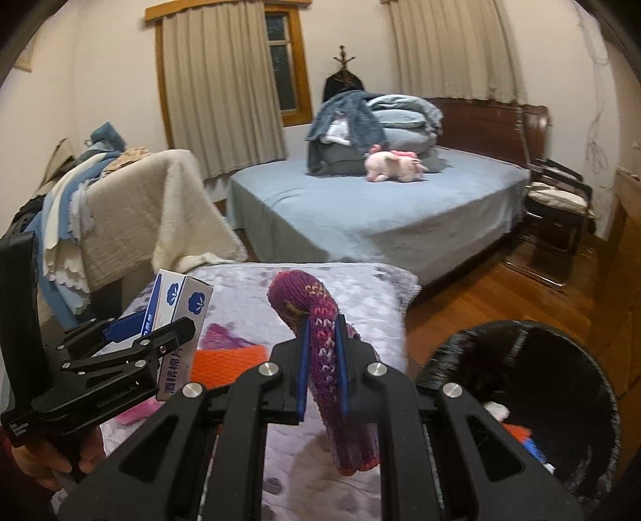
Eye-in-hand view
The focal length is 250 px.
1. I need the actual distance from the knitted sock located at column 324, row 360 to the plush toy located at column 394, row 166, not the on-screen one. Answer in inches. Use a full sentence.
The plush toy located at column 394, row 166 lies at a distance from the knitted sock located at column 324, row 360 of about 47.1 in.
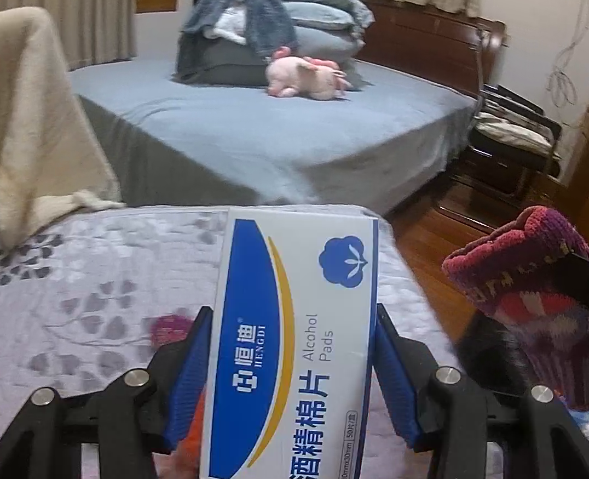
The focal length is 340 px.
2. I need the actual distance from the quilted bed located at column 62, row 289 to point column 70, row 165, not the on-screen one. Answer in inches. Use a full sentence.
Point column 70, row 165 lies at a distance from the quilted bed located at column 62, row 289 of about 10.3 in.
